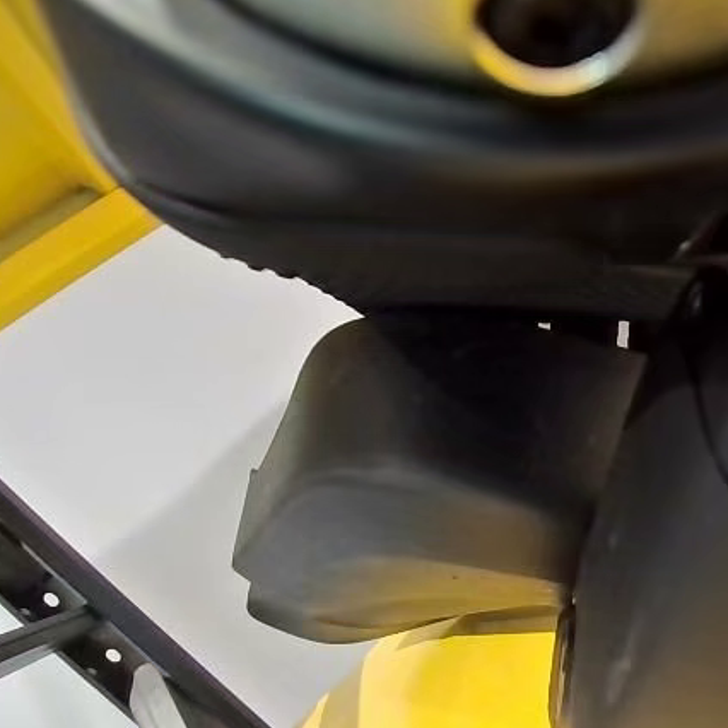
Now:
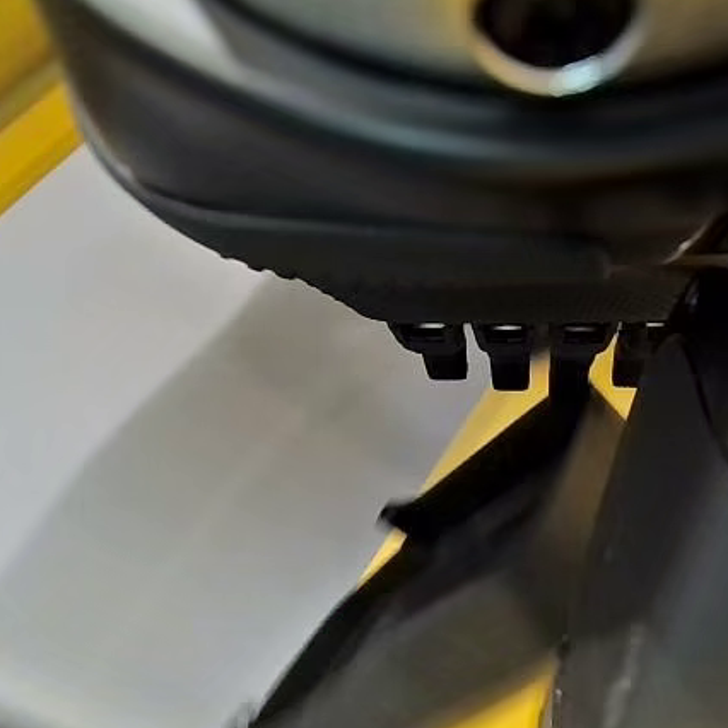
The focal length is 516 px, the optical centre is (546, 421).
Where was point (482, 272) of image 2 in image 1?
on the gripper
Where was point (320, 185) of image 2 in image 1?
on the gripper
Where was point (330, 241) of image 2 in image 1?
on the gripper
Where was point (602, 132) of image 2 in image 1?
on the gripper
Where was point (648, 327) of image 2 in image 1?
on the gripper
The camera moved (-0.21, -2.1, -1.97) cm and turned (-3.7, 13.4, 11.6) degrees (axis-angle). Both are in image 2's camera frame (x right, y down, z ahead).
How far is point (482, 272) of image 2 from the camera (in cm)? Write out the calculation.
Match in image 1: it moves with the camera, so can't triangulate
Depth by eye ~ 6.5 cm
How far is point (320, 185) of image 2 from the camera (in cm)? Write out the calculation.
Match in image 1: it moves with the camera, so can't triangulate
Depth by eye ~ 5.4 cm
